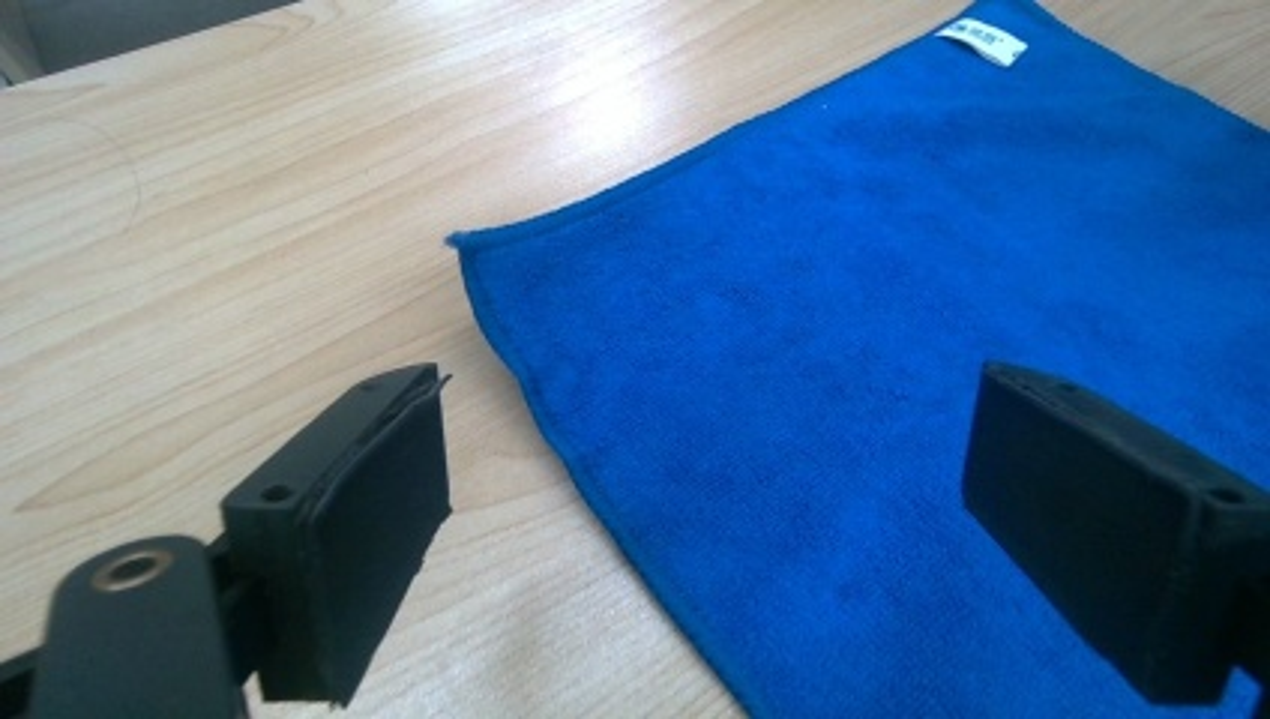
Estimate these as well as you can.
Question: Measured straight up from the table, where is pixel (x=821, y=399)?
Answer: It's 0.0 inches up.

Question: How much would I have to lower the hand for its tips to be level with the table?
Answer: The tips are 2.4 inches up.

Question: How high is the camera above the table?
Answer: It's 6.2 inches up.

